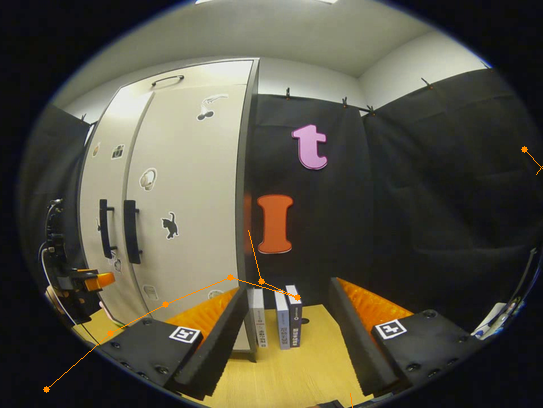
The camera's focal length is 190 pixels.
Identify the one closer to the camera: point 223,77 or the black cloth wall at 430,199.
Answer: point 223,77
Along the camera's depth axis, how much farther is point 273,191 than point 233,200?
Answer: about 52.2 centimetres
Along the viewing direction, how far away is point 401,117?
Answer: about 72.9 centimetres
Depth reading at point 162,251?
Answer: about 36.3 centimetres
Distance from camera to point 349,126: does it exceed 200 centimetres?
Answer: no
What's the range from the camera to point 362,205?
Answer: about 92.9 centimetres
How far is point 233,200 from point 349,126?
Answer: about 100.6 centimetres
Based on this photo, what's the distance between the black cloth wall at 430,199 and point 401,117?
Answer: about 56.5 centimetres
